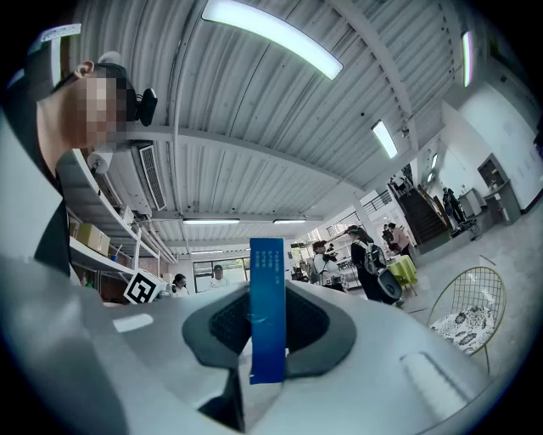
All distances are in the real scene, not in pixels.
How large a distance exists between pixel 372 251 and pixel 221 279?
2.703 meters

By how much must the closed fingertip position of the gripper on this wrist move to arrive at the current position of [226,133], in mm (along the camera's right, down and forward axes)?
(-561, -1135, 1320)

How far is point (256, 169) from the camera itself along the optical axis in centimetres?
210.7

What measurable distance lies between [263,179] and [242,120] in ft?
3.810

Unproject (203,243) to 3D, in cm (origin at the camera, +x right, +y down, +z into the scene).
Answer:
(-236.8, 88.9, 411.7)

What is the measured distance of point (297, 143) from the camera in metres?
1.803

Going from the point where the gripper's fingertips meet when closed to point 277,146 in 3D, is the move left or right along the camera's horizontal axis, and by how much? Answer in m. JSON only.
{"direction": "right", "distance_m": 0.109}

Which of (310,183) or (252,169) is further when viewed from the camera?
(310,183)

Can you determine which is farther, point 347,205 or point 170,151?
point 347,205

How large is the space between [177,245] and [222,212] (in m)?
2.293

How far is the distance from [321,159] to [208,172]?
79.41 inches

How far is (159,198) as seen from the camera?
1679 millimetres

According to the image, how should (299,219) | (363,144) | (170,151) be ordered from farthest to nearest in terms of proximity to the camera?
(299,219)
(363,144)
(170,151)

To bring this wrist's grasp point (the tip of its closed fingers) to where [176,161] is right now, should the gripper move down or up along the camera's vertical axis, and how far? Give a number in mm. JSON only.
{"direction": "up", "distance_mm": 747}

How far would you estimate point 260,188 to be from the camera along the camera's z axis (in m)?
2.578

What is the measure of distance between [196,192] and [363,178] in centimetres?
418.6

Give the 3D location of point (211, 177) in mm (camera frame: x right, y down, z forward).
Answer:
(-997, -684, 1981)

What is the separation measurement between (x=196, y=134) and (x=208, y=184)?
0.998 metres

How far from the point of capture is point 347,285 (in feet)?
8.618

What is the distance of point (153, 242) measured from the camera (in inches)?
101.07

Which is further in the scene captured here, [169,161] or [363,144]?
[363,144]

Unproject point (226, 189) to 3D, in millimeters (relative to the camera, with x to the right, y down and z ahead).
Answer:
(-861, -552, 2341)

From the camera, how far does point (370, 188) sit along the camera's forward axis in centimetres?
328.0

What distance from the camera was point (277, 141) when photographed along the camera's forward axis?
1.708 metres

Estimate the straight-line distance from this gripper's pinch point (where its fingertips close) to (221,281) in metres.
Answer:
2.789

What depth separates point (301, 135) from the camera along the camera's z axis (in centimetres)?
169.4

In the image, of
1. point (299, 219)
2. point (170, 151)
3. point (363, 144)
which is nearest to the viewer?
point (170, 151)
